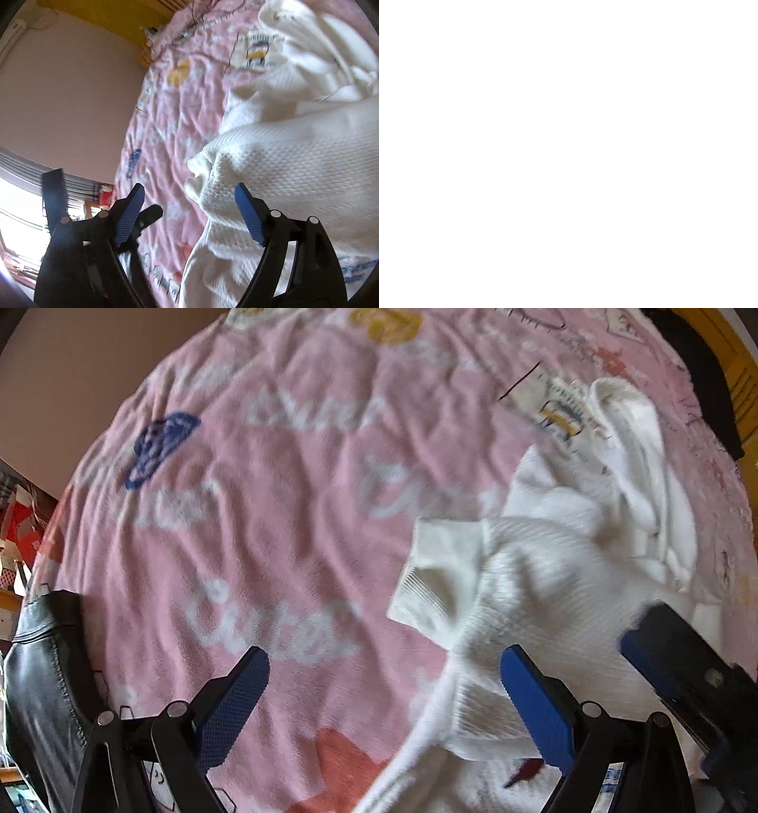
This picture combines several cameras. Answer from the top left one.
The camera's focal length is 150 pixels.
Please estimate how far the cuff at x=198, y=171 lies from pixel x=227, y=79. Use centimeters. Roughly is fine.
I'd say 22 centimeters.
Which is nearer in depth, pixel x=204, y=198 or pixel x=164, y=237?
I'd say pixel x=204, y=198.
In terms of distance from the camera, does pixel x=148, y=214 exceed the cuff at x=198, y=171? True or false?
False.
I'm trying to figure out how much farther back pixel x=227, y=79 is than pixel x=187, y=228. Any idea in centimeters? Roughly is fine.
My estimate is 5 centimeters.
